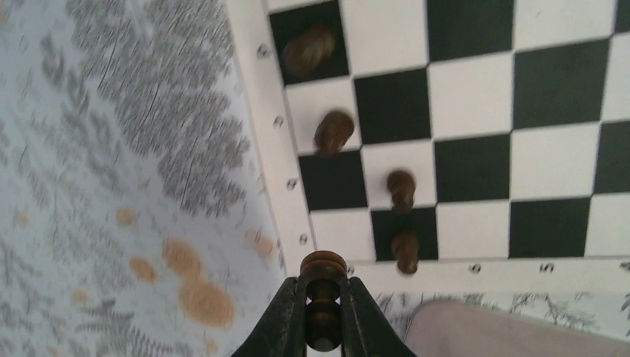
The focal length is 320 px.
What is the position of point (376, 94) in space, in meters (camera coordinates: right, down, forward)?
(0.030, -0.042, 0.163)

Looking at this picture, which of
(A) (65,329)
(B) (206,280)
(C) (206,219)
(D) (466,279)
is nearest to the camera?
(D) (466,279)

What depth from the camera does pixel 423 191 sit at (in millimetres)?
177

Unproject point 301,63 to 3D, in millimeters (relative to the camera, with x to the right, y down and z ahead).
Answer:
(-5, -43, 121)

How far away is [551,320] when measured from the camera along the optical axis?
0.190m

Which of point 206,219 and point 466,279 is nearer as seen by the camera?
point 466,279

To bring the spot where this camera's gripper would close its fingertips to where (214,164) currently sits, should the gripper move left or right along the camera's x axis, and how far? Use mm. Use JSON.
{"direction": "left", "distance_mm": 65}

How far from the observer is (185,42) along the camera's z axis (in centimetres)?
17.5

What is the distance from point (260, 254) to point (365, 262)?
0.071 metres

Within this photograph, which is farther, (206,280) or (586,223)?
(206,280)

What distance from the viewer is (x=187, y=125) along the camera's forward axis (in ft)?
0.634

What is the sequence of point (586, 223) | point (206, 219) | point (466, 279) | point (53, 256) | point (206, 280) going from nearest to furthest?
point (586, 223) → point (466, 279) → point (206, 219) → point (206, 280) → point (53, 256)

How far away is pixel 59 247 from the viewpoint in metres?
0.256

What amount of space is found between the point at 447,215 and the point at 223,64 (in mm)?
149

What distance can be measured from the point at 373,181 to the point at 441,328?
11.1 cm

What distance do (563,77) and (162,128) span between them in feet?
0.702

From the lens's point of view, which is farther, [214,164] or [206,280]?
[206,280]

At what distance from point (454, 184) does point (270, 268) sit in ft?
0.425

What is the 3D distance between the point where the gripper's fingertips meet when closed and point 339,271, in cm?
0.8

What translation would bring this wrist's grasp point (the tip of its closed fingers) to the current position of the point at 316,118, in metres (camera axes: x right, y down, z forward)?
(-0.002, -0.066, 0.079)

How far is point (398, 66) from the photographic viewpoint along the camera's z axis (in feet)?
0.513

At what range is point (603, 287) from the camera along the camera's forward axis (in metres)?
0.175

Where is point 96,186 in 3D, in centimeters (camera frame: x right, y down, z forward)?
(-15.5, 0.6, 22.5)

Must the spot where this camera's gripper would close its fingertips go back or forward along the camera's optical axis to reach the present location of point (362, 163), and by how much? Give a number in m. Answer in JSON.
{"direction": "forward", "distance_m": 0.083}

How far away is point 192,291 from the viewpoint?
0.243 m

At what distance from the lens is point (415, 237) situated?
187 mm

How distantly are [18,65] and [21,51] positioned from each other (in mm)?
11
